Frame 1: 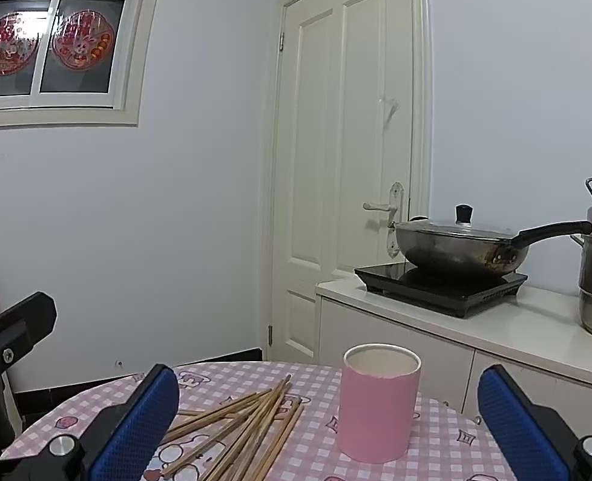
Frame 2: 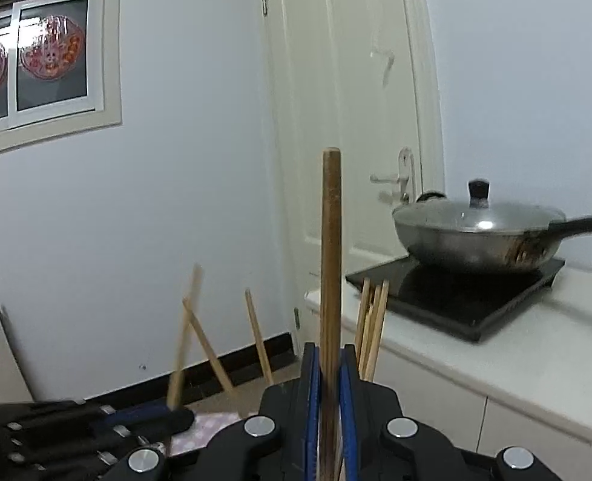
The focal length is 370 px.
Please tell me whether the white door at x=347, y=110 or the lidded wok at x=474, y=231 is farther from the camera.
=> the white door
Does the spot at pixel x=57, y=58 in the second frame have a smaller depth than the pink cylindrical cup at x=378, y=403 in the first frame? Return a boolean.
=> false
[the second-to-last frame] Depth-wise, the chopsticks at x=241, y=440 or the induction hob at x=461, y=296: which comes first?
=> the chopsticks
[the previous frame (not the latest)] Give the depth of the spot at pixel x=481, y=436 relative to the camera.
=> 0.35 meters
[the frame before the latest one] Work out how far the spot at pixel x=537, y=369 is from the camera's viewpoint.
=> 0.43 meters
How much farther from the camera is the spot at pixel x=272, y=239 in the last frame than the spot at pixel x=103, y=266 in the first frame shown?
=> 0.32 meters
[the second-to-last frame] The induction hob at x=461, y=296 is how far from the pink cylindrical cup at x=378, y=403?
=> 0.35 meters
